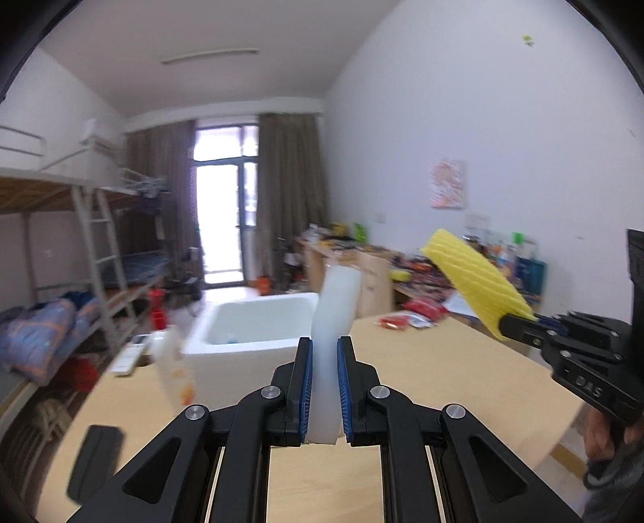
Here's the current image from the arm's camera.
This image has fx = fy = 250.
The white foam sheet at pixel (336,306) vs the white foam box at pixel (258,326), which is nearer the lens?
The white foam sheet
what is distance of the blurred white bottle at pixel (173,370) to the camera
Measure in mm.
About 306 mm
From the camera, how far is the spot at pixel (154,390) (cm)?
About 35.9 cm
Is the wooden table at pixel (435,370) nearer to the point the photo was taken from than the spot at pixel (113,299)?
Yep
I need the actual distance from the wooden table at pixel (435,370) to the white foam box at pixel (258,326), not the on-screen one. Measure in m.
About 0.348 m
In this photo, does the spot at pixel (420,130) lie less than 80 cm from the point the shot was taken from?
Nope
